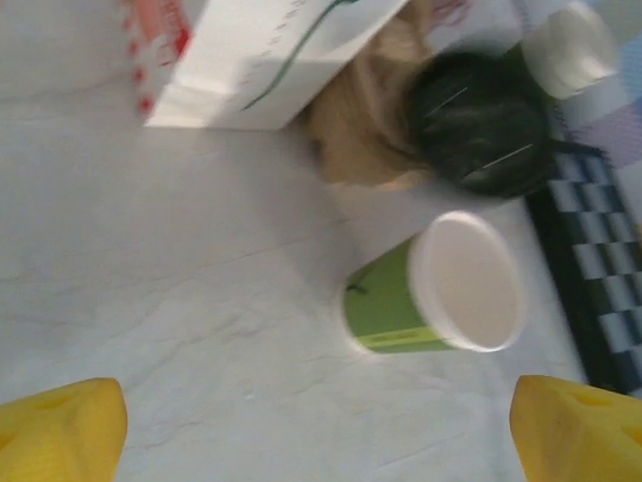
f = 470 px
The depth of the carrier near 360,129 is 31.6 cm.
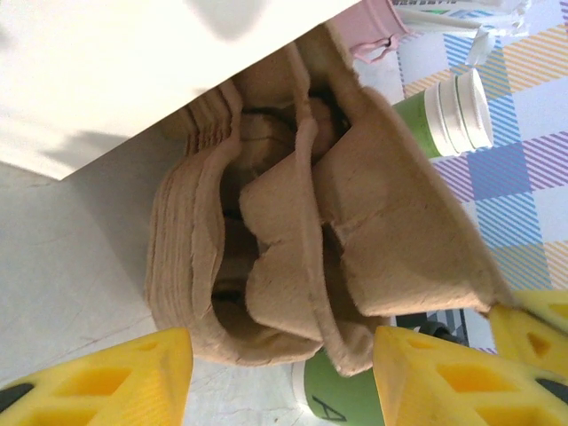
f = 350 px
The depth of the lidless green cup near 444,106 is 36.5 cm.
